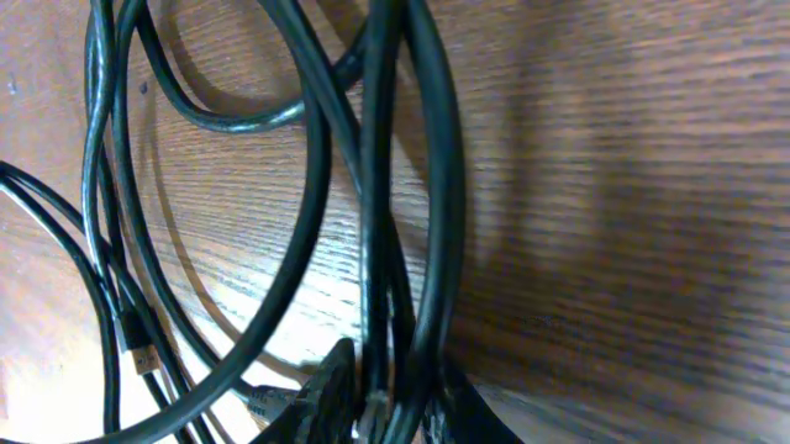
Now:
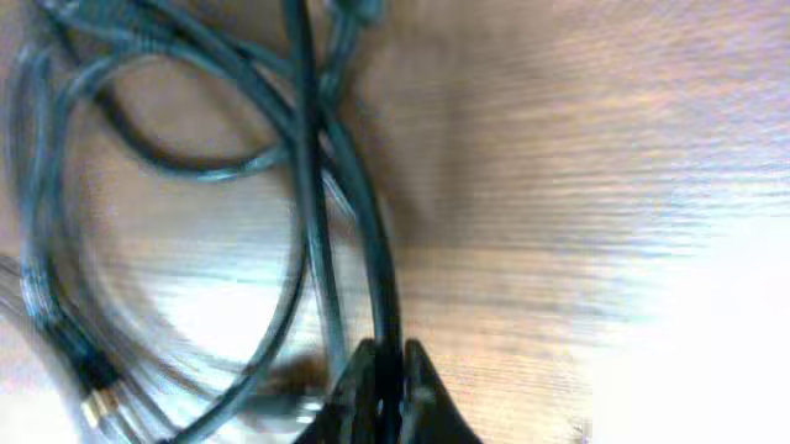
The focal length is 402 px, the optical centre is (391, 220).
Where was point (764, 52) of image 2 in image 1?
out of view
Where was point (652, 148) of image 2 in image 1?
out of view
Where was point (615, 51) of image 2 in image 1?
out of view
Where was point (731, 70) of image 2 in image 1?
out of view
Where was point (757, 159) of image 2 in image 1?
out of view
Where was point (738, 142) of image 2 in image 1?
out of view
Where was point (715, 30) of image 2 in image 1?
out of view
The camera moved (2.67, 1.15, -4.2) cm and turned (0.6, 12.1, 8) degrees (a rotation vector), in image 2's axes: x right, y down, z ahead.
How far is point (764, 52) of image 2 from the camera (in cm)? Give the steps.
In image 1: out of view, so can't triangulate
Depth by eye ≈ 7.7 cm
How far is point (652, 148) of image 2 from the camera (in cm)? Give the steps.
In image 1: out of view, so can't triangulate
Depth by eye ≈ 8.8 cm
